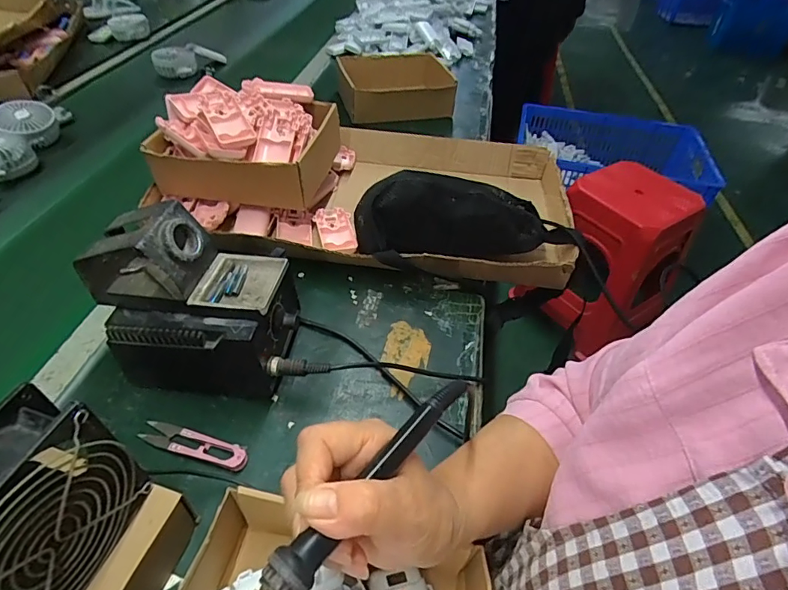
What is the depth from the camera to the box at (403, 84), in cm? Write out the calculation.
Edges: (338, 90), (457, 87)
Actual size across the view ≈ 24.6 cm
Size in pixels = √((457 - 338)² + (90 - 87)²) = 119 px
Focal length ≈ 460 px
Distance from the camera = focal length × actual size / size in pixels = 460 × 24.6 / 119 = 95.1 cm
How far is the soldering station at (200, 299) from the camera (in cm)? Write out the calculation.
Edges: (77, 274), (291, 274)
Actual size across the view ≈ 19.9 cm
Size in pixels = 291 - 77 = 214 px
Distance from the camera = focal length × actual size / size in pixels = 460 × 19.9 / 214 = 42.8 cm
